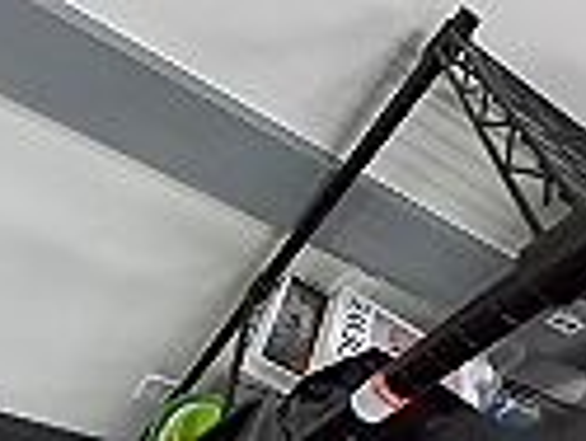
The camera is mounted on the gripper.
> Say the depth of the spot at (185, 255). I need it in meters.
0.750 m
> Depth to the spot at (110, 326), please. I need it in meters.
0.893 m
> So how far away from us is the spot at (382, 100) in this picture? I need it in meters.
0.547 m
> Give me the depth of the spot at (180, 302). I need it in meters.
0.828 m
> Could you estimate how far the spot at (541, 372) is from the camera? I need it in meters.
0.812 m
